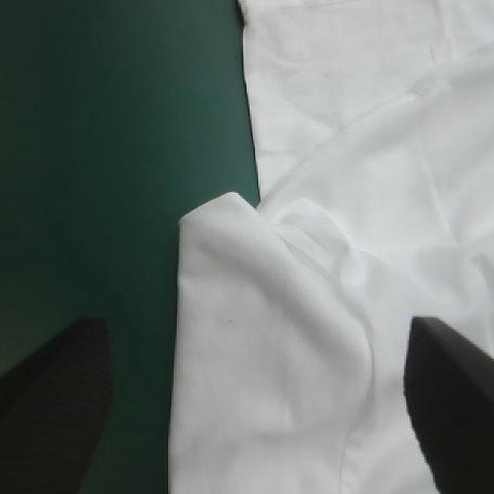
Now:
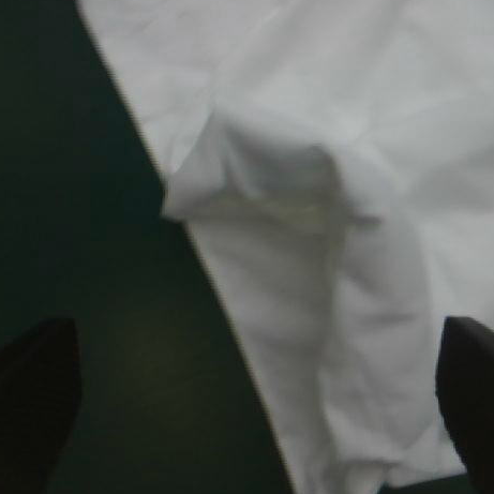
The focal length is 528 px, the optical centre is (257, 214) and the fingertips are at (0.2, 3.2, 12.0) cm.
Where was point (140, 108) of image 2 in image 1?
[264, 142]
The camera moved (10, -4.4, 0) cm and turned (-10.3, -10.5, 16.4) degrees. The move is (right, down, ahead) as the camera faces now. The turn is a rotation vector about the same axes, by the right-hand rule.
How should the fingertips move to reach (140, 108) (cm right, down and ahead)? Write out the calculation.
Same point in image 1: (264, 142)
Lens distortion: small
With the camera's turn undone = (264, 142) rotated by (10.3, 10.5, -16.4) degrees = (327, 28)
Shift in x = 327 − 140 = 187 px
Pixels from centre = 327 − 257 = 70 px
Depth = (focal length × move right − pixels from centre × move ahead) ÷ shift = (528 × 10 − 70 × 0) ÷ 187 = (5280 − 0) ÷ 187 = 5280 ÷ 187 = 28.2 cm
Right of the camera = (x − centre x) × depth ÷ focal length = (140 − 257) × 28.2 ÷ 528 = -6.2 cm
Down from the camera = (y − centre y) × depth ÷ focal length = (108 − 214) × 28.2 ÷ 528 = -5.7 cm
From the fingertips = (right, down, depth) − fingertips = (-6.2, -5.7, 28.2) − (0.2, 3.2, 12.0) = (-6.4, -8.9, 16.2) cm
Between the fingers? no
